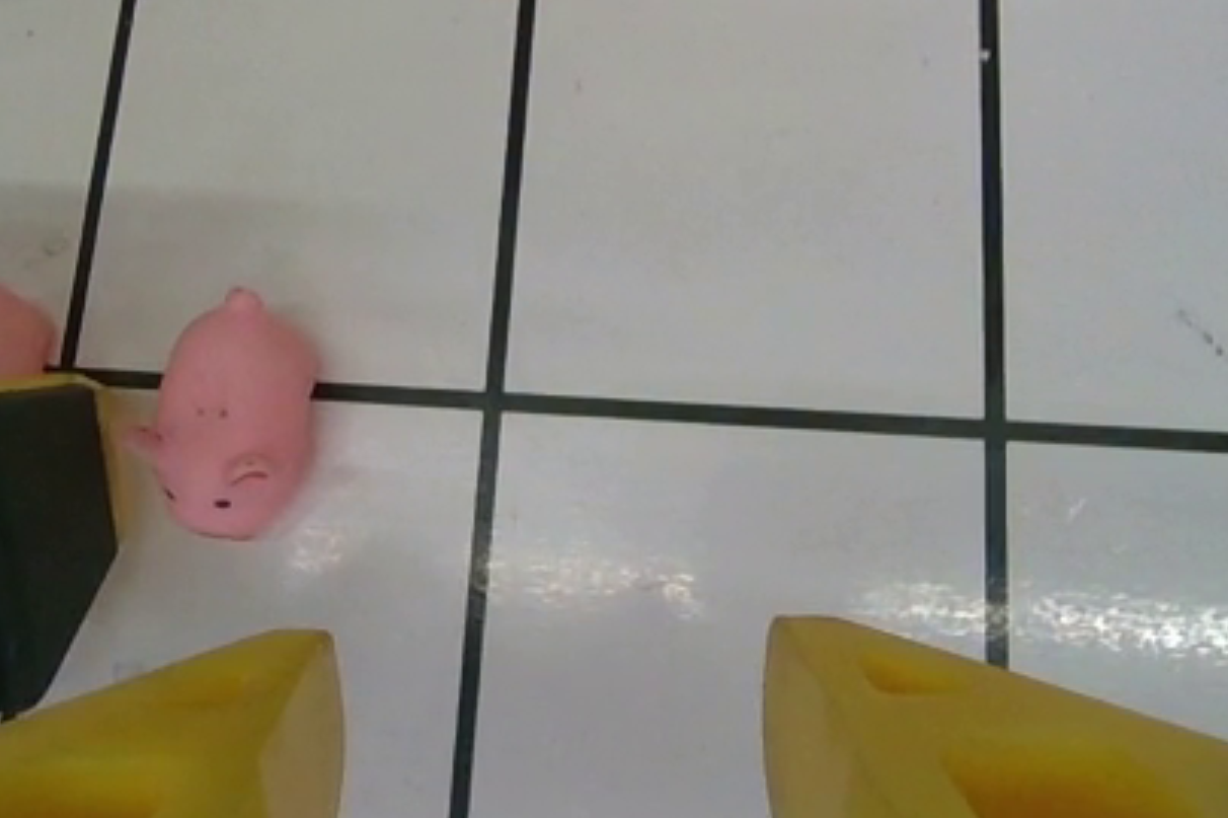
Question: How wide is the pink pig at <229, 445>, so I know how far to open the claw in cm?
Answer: I'd put it at 3.2 cm.

